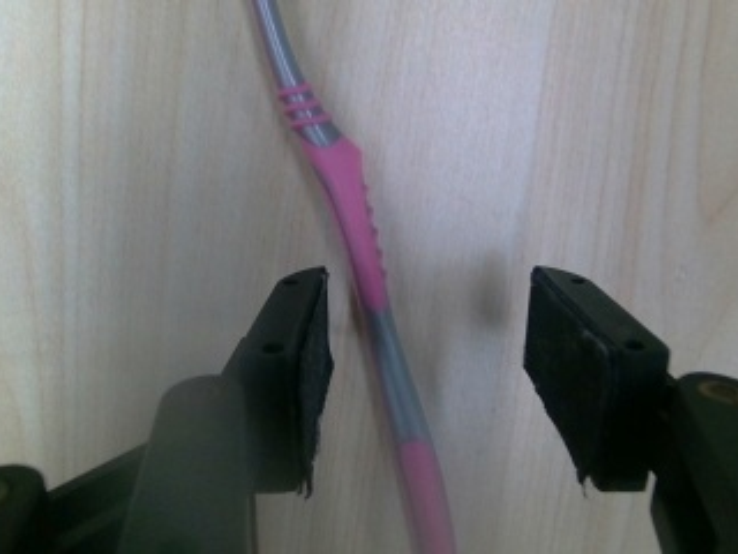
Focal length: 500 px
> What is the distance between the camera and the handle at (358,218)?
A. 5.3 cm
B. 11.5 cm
B.
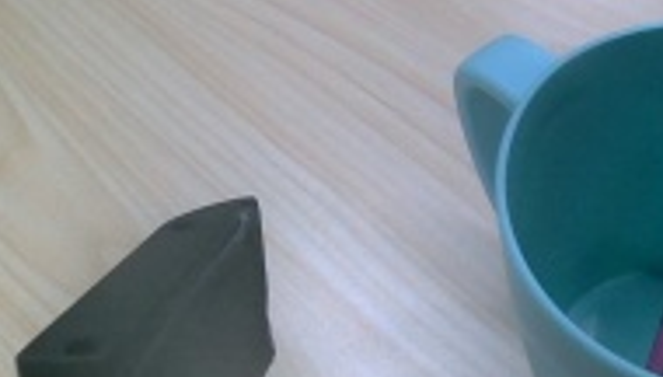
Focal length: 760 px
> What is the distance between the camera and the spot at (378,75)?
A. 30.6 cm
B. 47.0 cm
A.
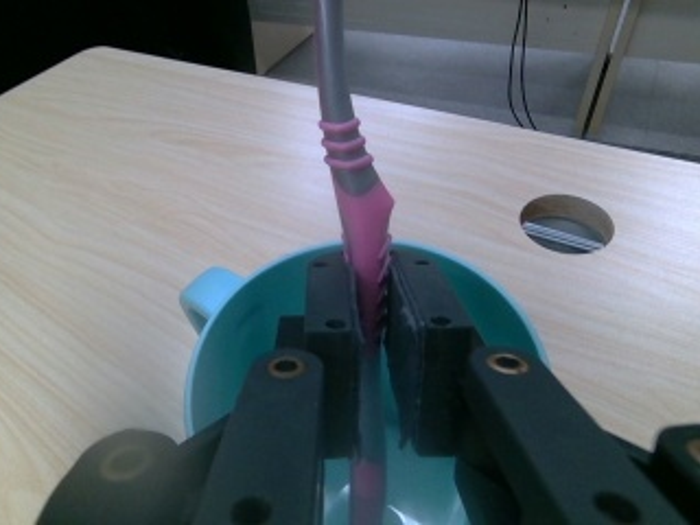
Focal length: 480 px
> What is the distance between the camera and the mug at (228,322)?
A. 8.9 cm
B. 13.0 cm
B.
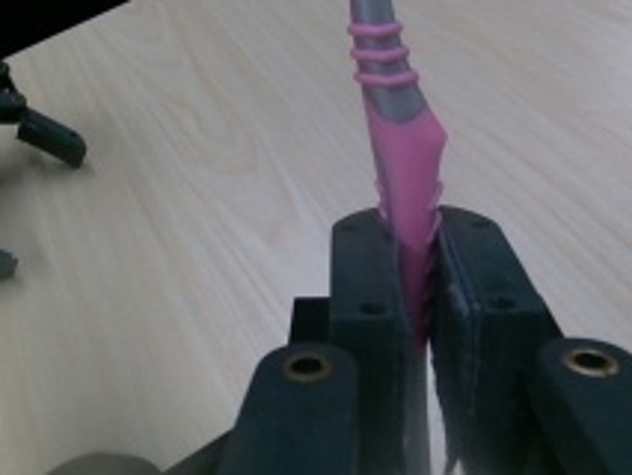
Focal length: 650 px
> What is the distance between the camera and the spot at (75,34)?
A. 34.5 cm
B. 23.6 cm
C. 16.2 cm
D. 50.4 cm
D.
